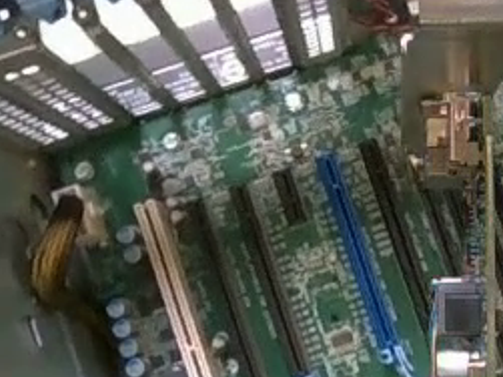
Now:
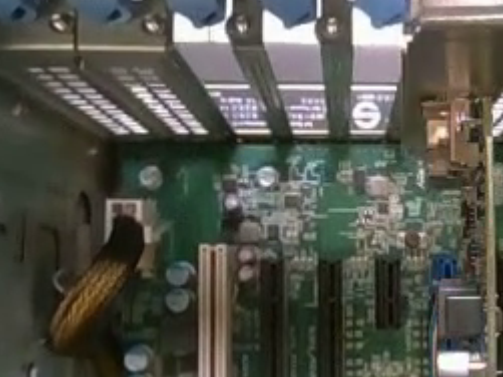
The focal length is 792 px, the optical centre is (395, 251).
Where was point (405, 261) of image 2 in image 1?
[297, 170]
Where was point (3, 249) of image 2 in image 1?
out of view
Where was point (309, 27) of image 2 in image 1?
out of view
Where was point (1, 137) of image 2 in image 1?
out of view
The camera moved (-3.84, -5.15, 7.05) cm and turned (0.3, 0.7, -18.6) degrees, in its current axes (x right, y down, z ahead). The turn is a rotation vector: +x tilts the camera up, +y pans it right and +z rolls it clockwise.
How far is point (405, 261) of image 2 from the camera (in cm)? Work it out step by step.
Same point in image 1: (297, 170)
Lens distortion: small
Corrected for the turn = (297, 170) rotated by (-0.3, -0.7, 18.6) degrees = (318, 145)
Disparity in y = 145 - 261 = -116 px
Pixels from centre = 145 - 251 = -106 px
Depth = (focal length * move down - pixels from centre * move ahead) / disparity = (792 * (-5.15) - (-106) * 7.05) / (-116) = (-4078.8 - (-747.3)) / (-116) = -3331.5 / (-116) = 28.7 cm
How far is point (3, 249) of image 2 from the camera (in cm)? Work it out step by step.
Same point in image 1: out of view, so can't triangulate
Depth ~ 20.4 cm
